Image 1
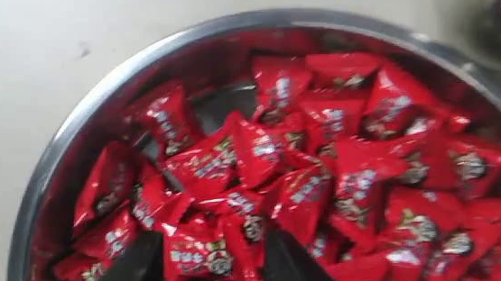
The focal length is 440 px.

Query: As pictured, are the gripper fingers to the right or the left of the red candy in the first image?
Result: right
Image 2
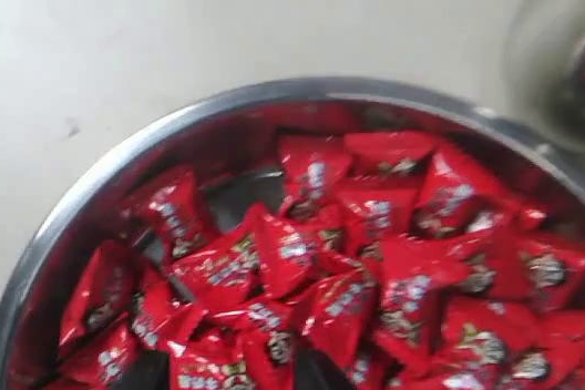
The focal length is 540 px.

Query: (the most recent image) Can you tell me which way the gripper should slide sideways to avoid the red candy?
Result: right
